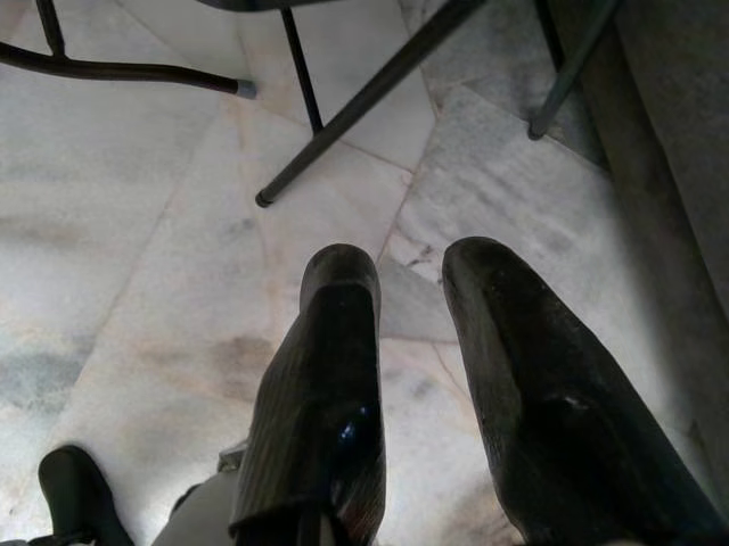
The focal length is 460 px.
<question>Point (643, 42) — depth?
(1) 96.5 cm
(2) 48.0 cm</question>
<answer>2</answer>
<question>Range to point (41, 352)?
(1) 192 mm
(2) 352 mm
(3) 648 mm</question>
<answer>3</answer>
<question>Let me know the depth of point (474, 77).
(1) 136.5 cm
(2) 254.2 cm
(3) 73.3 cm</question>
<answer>3</answer>
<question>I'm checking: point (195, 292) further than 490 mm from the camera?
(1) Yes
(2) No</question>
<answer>1</answer>
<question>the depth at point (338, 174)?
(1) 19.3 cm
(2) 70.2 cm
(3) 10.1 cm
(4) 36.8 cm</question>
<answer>2</answer>
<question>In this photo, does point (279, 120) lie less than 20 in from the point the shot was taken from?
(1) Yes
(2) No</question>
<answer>2</answer>
